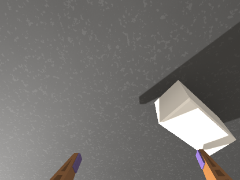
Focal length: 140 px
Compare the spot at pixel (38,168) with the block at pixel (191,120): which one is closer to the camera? the block at pixel (191,120)
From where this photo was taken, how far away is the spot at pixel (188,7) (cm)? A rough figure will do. 10 centimetres
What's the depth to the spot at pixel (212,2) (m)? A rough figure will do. 0.10 metres
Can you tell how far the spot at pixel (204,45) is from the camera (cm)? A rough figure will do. 11 centimetres
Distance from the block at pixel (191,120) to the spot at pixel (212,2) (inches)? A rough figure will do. 3 inches
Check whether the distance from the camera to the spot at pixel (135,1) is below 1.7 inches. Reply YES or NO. NO
